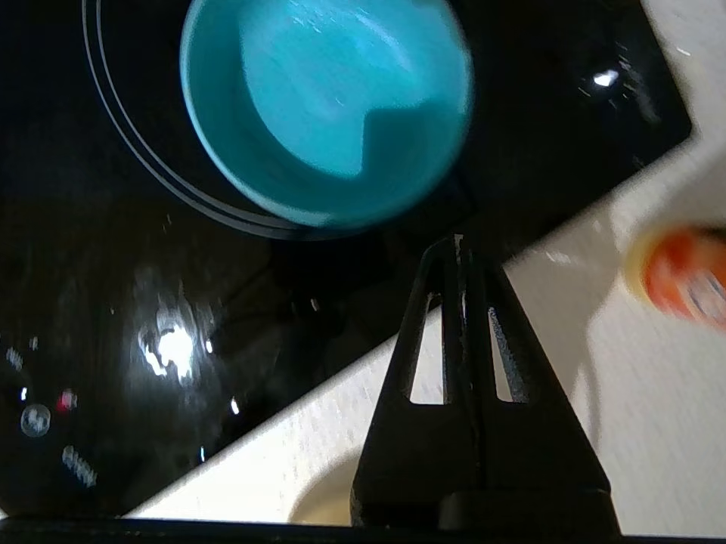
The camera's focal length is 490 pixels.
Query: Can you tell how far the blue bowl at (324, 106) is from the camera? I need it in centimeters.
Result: 24.4 cm
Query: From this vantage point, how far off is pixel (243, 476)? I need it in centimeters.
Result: 27.9 cm
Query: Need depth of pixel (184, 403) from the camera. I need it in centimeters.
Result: 26.6 cm
